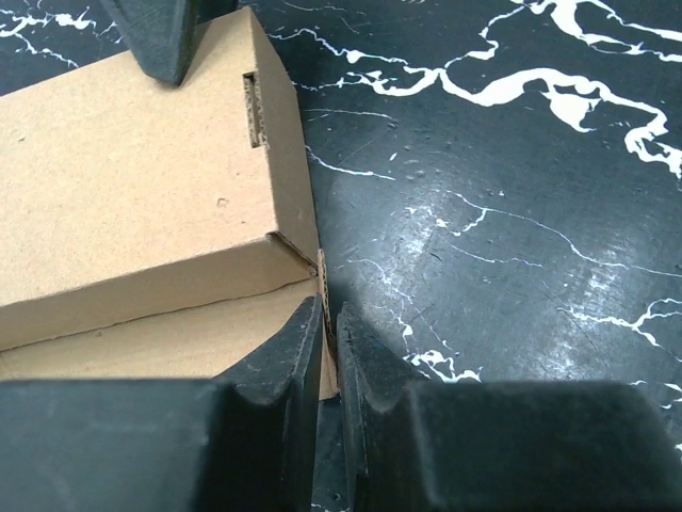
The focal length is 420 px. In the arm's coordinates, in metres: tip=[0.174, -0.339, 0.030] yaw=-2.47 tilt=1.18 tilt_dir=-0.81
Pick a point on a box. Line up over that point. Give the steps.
Box: pixel (160, 232)
Going straight down, the gripper lands at: (338, 319)
Gap right in the picture ~ -0.045 m
Gap up in the picture ~ 0.019 m
Picture right, in the arm's axes = (cos(yaw), sin(yaw)) = (cos(-2.47), sin(-2.47)) = (-0.783, -0.622)
Picture up, in the arm's axes = (-sin(yaw), cos(yaw)) = (0.622, -0.783)
Move = gap right * picture right + gap up * picture up = -0.045 * (-0.783, -0.622) + 0.019 * (0.622, -0.783) = (0.047, 0.013) m
New position = tip + move = (0.174, -0.339) + (0.047, 0.013) = (0.221, -0.326) m
Distance to move = sqrt(0.047**2 + 0.013**2) = 0.049 m
Lined up to begin with (within 0.02 m)? 0.049 >= 0.02, so no
